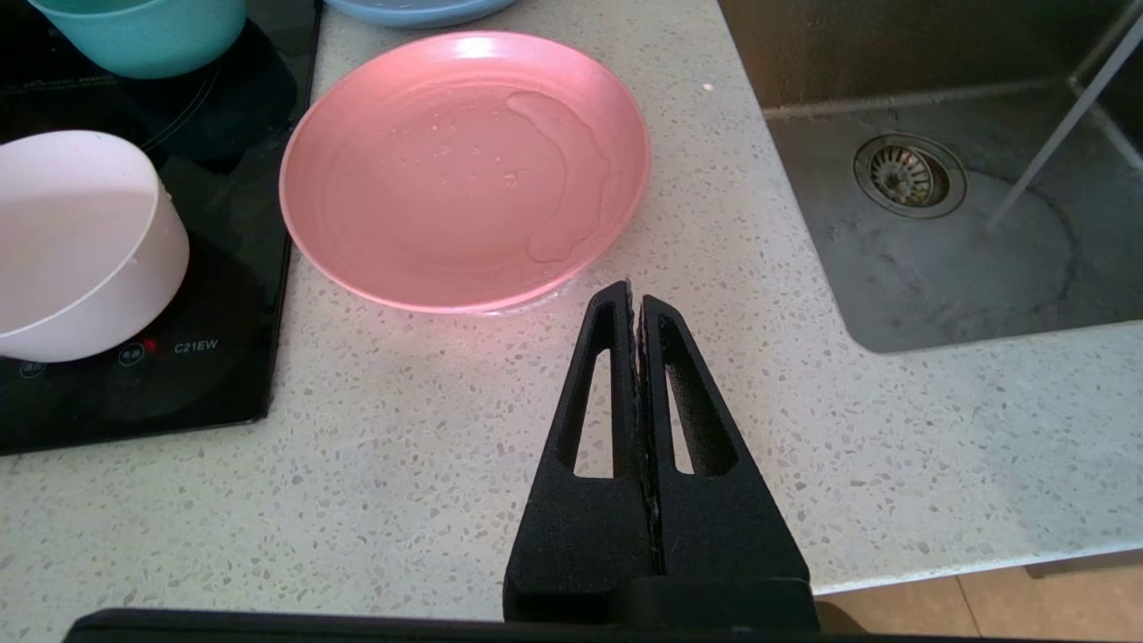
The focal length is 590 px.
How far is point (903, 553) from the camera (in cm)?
25.4
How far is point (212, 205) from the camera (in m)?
0.348
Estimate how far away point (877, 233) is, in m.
0.583
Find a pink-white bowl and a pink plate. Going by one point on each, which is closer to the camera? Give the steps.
Pink-white bowl: at (76, 241), depth ≈ 30.1 cm
Pink plate: at (464, 170), depth ≈ 34.7 cm
Depths: 30.1 < 34.7
Closer to the camera: pink-white bowl
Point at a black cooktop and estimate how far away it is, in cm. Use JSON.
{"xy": [135, 394], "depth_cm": 29.4}
